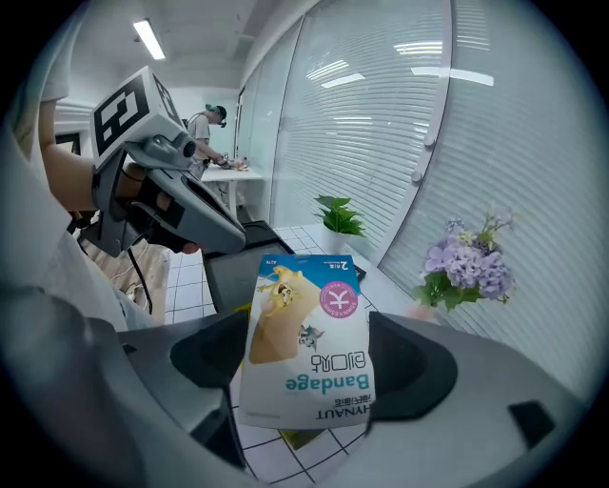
Question: whats closer to the camera pixel column 287, row 177 or pixel column 239, row 170
Answer: Pixel column 287, row 177.

Question: What's the depth of pixel column 218, row 260 in this frame? Round it.
Answer: 30cm.

Question: is pixel column 189, row 274 more distant from the lens than pixel column 273, row 374
Answer: Yes.

Question: Between pixel column 287, row 177 and pixel column 273, row 374, how far is it? Round it.
Answer: 111cm.

Question: What's the distance between pixel column 189, row 274 and pixel column 239, row 170? Round it.
Answer: 166cm.

Question: Distance of pixel column 388, row 137 from the lens? Round it.
Answer: 39cm.

